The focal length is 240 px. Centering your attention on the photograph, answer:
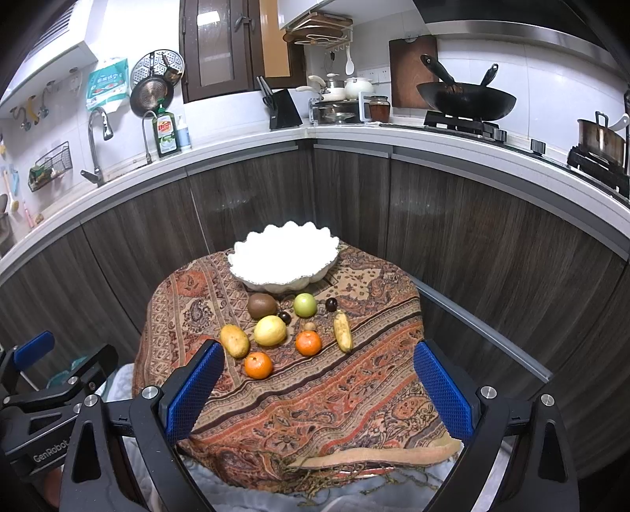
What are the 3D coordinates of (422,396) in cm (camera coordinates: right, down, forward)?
(15.0, 18.1, 29.4)

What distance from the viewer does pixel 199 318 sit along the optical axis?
1.668 feet

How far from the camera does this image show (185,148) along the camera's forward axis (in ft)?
3.12

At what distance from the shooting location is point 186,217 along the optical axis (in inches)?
27.29

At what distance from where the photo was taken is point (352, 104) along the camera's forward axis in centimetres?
102.7

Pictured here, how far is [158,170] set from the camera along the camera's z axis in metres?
0.56

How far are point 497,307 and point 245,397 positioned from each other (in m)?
0.54

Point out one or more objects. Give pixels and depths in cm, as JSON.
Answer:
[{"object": "paisley cloth", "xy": [334, 401], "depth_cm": 34.6}, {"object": "white scalloped bowl", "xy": [284, 254], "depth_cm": 68.6}, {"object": "fruits", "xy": [269, 330], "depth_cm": 41.9}]

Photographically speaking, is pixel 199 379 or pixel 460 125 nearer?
pixel 199 379

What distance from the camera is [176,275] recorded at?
65.8cm

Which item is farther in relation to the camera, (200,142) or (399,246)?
(200,142)

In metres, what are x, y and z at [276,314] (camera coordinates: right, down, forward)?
(-0.091, 0.094, 0.515)

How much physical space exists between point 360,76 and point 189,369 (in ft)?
4.96

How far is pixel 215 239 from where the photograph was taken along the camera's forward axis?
31.09 inches

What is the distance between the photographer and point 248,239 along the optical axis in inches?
26.80

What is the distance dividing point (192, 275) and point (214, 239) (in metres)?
0.18

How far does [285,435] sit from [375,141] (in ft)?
2.11

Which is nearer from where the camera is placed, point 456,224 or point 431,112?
point 456,224
